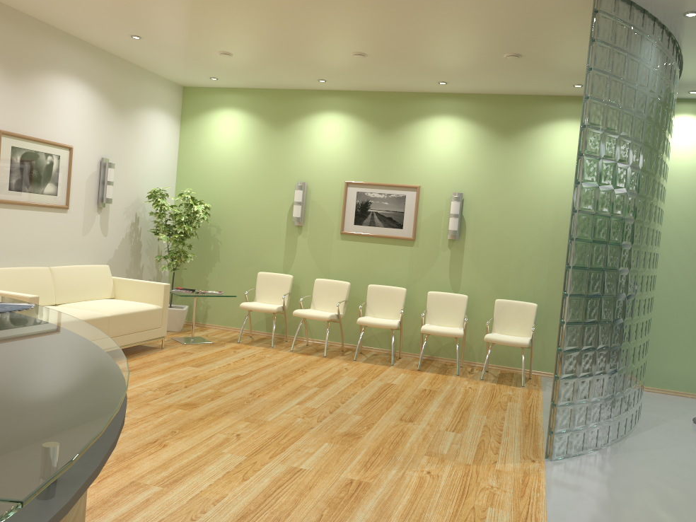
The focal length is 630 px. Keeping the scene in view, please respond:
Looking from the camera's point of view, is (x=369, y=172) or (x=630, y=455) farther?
(x=369, y=172)

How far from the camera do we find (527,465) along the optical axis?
4.38 m

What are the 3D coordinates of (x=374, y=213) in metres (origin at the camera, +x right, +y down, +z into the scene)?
(0.34, -0.62, 8.10)

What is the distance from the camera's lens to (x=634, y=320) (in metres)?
5.14

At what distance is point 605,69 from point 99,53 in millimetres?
5509

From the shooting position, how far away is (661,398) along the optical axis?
22.6ft

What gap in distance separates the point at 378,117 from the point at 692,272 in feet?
13.6

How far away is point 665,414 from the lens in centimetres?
620

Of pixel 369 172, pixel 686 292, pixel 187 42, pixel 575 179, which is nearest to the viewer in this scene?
pixel 575 179

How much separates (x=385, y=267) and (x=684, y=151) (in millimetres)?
3707

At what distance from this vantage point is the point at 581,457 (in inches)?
183

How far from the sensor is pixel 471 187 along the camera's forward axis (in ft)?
25.4

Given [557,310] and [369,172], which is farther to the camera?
[369,172]

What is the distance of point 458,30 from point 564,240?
10.1 feet

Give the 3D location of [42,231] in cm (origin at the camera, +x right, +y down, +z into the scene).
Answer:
(-323, -31, 663)

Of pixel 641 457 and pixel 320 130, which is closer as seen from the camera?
pixel 641 457

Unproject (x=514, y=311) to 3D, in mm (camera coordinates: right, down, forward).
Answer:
(1967, 597, 7400)

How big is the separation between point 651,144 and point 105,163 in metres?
5.82

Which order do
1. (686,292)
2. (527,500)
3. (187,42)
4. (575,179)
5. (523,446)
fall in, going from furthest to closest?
(686,292) → (187,42) → (523,446) → (575,179) → (527,500)

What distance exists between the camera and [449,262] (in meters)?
7.84

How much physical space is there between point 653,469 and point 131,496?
3571 mm

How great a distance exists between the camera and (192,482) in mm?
3595

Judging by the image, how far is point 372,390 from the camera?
608 centimetres
